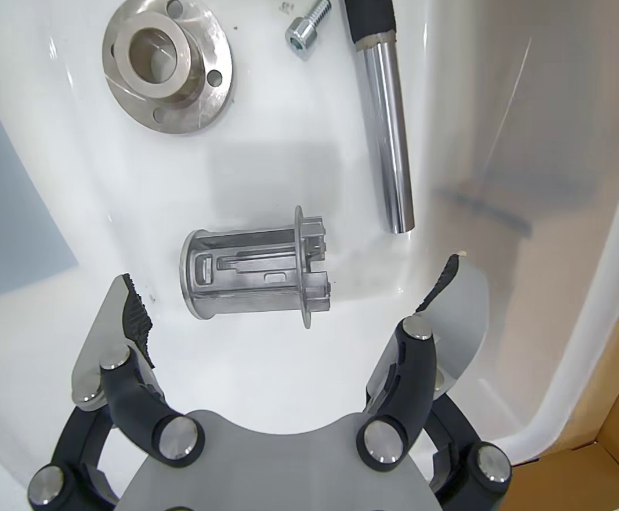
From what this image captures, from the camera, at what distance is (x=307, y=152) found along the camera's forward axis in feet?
0.494

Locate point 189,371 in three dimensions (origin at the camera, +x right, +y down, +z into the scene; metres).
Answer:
(-0.091, 0.085, 0.207)

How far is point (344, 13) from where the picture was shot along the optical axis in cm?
12.5

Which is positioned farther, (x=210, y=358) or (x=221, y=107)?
(x=210, y=358)

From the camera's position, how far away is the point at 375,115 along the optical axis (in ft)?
0.477

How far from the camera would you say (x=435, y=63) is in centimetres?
14.0

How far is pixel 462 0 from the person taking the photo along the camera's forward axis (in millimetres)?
126

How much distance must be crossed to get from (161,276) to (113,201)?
0.051 meters

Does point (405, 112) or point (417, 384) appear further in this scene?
point (405, 112)

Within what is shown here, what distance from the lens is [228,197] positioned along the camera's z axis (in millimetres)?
156

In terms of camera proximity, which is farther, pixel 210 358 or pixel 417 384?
pixel 210 358

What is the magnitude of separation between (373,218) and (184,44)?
0.129 meters

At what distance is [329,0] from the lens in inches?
4.73

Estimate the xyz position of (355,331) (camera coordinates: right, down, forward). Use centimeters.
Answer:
(3.2, 5.4, 21.0)

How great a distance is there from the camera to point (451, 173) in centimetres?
16.5

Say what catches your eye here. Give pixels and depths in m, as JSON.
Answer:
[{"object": "round steel flange", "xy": [165, 75], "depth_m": 0.124}, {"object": "small bolt", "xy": [306, 29], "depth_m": 0.121}, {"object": "grey cast cylinder housing", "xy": [254, 279], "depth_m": 0.120}, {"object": "black grip", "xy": [384, 126], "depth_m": 0.143}]

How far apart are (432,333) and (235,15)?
0.156 m

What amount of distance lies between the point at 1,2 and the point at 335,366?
28.8 centimetres
